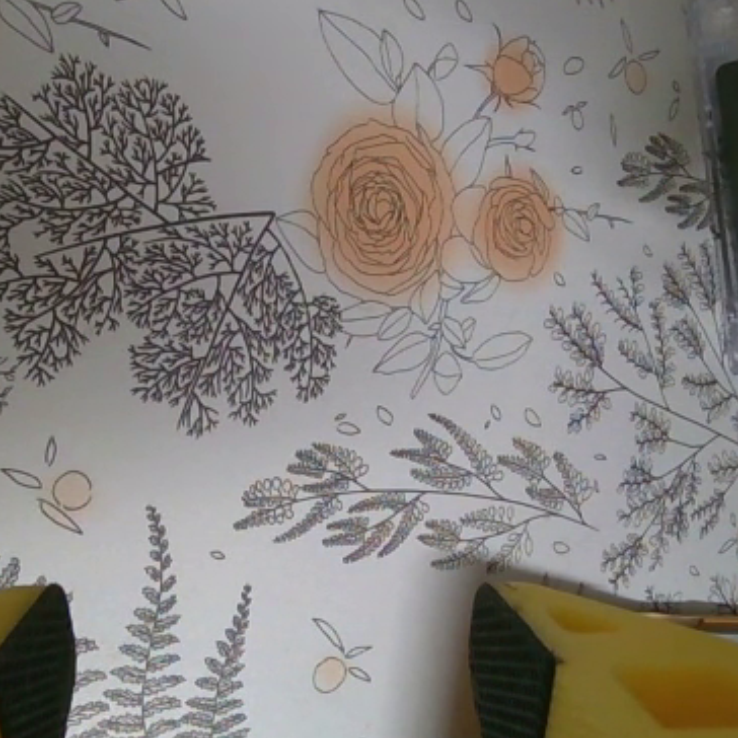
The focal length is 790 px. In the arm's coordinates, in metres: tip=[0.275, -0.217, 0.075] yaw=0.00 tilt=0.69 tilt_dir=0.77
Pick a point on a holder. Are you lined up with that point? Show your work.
Holder: pixel (736, 619)
Where the gripper would land if it went straight down: (99, 520)
Error right in the image ≈ 0.202 m
Error up in the image ≈ -0.055 m
Image right, in the arm's axes = (cos(yaw), sin(yaw)) = (cos(0.00), sin(0.00)) = (1.000, 0.000)
Image up, in the arm's axes = (-sin(yaw), cos(yaw)) = (0.000, 1.000)
Move = error right · image right + error up · image up = 0.202 · (1.000, 0.000) + (-0.055) · (0.000, 1.000) = (0.202, -0.055) m
Goal = tip + move = (0.275, -0.217) + (0.202, -0.055) = (0.477, -0.272) m
Distance to move = √(0.202² + (-0.055)²) = 0.209 m
Lined up (within 0.02 m)? 0.209 ≥ 0.02, so no
